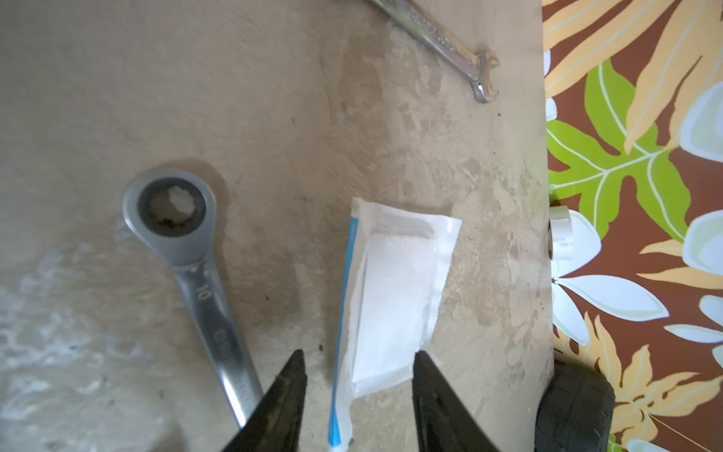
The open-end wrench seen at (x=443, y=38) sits 16.2 cm from the gripper's fingertips.
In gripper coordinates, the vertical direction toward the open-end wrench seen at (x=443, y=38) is up.
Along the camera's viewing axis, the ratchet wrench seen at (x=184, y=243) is 7.6 cm out.
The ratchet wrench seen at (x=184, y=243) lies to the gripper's left.
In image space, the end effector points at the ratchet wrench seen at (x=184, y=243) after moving up.
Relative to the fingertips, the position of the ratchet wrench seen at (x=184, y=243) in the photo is higher.
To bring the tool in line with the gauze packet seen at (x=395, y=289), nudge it right.
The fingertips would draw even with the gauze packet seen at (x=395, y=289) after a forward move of 4.8 cm.
